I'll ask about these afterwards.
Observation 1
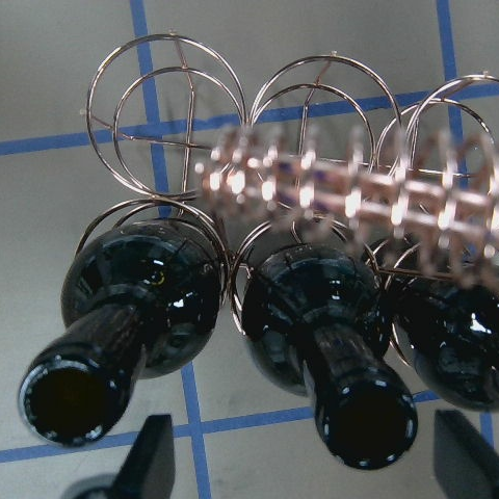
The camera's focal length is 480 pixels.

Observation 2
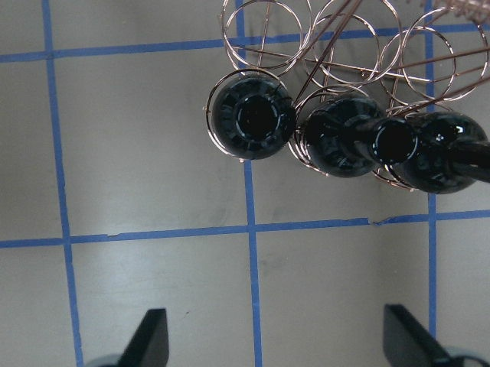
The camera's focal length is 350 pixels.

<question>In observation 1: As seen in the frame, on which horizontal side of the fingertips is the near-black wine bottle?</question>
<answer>Left.</answer>
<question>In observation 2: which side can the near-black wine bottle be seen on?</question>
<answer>Right.</answer>
